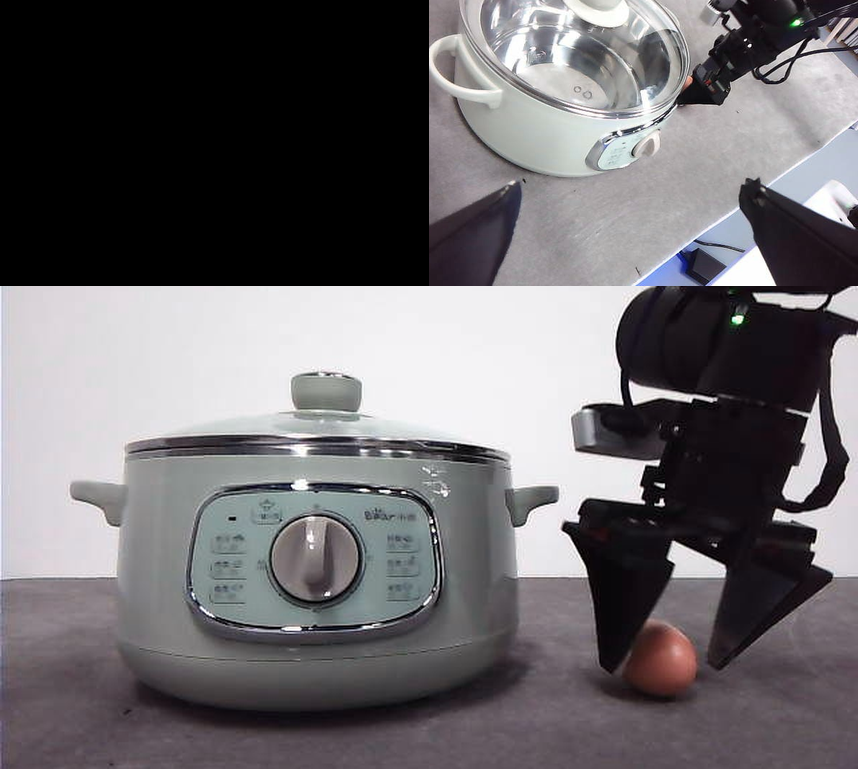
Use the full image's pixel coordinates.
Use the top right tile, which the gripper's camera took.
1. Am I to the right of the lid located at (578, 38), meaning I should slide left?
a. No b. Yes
b
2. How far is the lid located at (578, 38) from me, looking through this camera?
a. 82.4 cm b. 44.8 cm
b
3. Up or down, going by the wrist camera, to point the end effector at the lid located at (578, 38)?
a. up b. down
a
